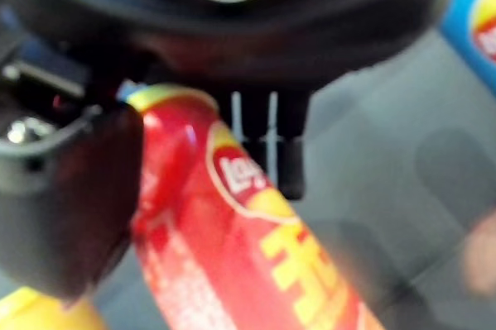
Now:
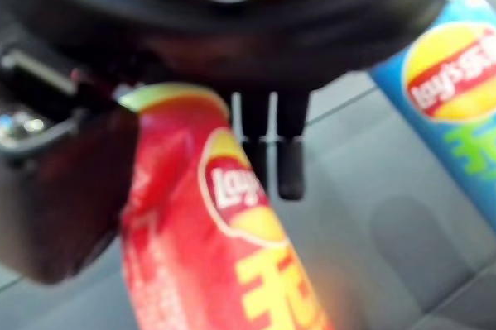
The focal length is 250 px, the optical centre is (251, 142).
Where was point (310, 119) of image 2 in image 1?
hidden
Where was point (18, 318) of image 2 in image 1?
[123, 273]
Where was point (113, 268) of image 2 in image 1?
hidden
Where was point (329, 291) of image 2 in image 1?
[384, 220]
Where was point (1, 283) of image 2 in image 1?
hidden
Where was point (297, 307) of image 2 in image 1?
moved
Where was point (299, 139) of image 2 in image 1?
on the gripper
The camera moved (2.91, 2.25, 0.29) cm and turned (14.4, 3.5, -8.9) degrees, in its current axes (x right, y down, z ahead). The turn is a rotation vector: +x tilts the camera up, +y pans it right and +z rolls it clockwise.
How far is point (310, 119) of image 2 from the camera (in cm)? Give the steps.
Same point in image 1: hidden, so can't triangulate
Depth ≈ 29.1 cm
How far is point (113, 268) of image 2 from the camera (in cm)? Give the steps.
Same point in image 1: hidden, so can't triangulate
Depth ≈ 23.5 cm
